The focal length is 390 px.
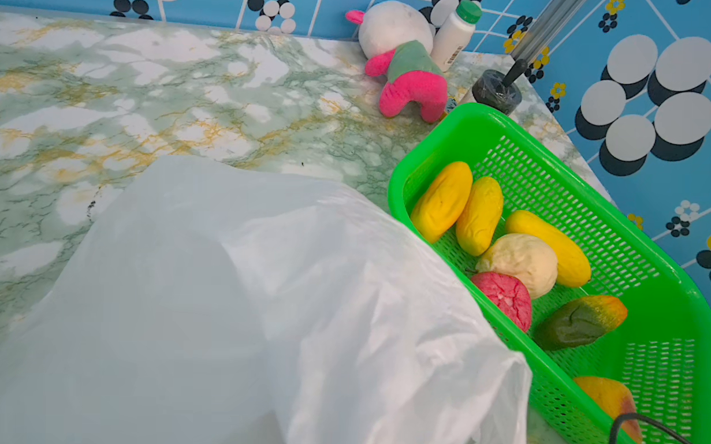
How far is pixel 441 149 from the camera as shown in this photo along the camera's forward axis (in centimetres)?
47.5

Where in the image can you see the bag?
[198, 328]

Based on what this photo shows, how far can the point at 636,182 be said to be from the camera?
2.370 feet

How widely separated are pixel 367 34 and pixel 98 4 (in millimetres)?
364

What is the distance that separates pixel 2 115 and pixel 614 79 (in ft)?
2.974

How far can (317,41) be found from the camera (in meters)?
0.591

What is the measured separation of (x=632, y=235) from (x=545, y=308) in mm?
129

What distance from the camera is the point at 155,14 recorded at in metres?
0.498

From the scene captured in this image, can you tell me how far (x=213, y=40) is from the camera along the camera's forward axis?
19.73 inches

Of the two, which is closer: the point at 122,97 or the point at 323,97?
the point at 122,97

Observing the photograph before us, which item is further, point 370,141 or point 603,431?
point 370,141

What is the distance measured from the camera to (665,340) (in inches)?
19.24

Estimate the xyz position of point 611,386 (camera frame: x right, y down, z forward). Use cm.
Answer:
(24.7, 14.9, 40.9)

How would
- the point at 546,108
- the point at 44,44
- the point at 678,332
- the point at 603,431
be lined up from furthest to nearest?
1. the point at 546,108
2. the point at 678,332
3. the point at 44,44
4. the point at 603,431

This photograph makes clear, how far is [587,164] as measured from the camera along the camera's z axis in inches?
28.52

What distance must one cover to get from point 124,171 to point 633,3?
0.837 m

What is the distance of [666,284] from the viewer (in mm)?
497

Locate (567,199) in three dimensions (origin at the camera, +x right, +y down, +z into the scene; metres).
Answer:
(0.264, -0.028, 0.511)
